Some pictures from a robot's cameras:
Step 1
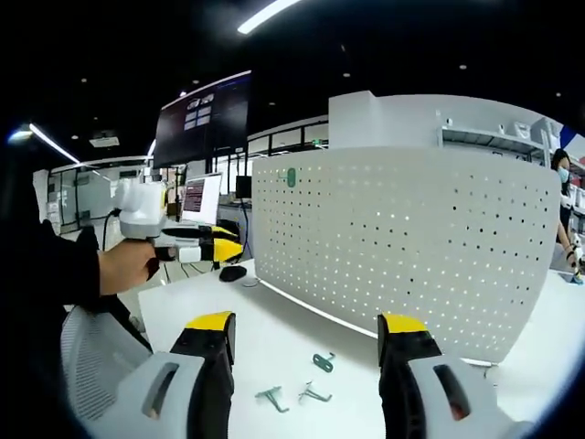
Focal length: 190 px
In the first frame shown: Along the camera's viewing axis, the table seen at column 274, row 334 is 35.7 cm out.
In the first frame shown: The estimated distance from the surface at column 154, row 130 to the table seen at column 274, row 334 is 523.1 cm.
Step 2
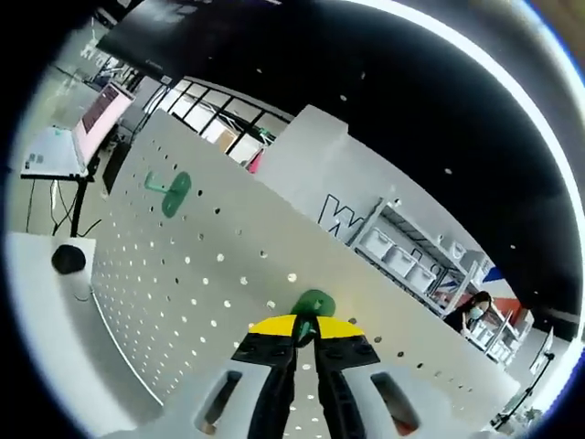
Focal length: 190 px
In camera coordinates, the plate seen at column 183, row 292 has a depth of 13.4 cm.
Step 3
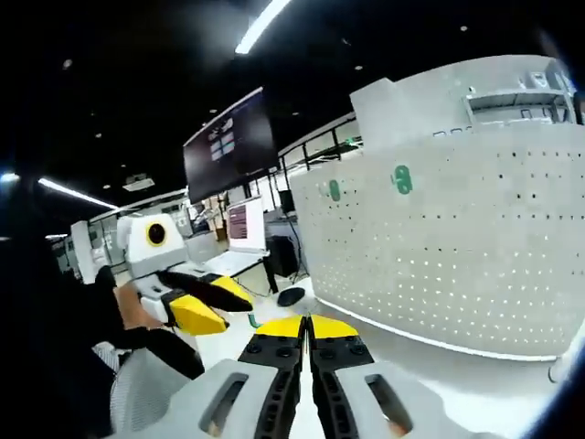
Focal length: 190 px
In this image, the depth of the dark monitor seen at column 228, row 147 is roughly 70.3 cm.
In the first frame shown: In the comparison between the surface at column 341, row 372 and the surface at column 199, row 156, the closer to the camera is the surface at column 341, row 372.
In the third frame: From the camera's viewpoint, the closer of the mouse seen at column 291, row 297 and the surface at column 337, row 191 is the surface at column 337, row 191.
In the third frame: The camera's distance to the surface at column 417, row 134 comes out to 213.2 cm.
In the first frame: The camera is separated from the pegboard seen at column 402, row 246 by 28.9 cm.
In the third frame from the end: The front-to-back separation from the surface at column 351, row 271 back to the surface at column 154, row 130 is 286.3 cm.
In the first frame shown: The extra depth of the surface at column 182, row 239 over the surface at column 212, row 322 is 13.8 cm.
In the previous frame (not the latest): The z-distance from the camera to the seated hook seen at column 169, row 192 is 14.6 cm.
